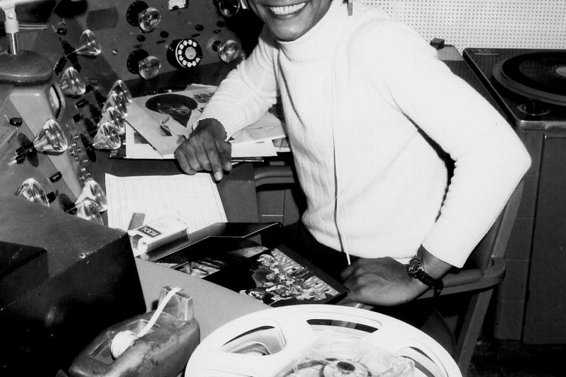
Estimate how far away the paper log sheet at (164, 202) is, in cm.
167.5
